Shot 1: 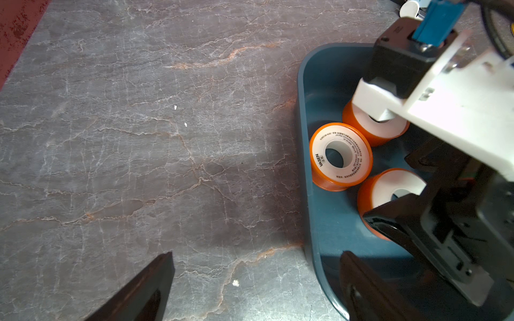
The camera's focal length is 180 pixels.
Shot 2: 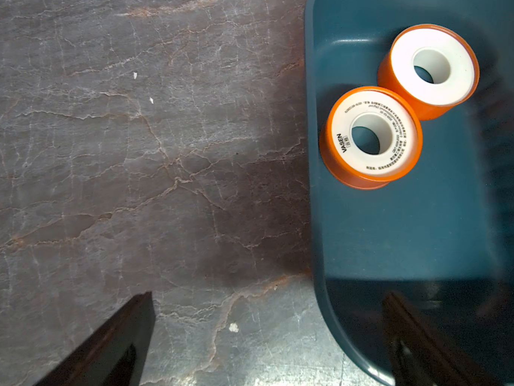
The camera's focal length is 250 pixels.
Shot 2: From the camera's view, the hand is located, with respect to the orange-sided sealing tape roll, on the left.
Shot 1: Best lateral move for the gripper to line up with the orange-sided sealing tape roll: right.
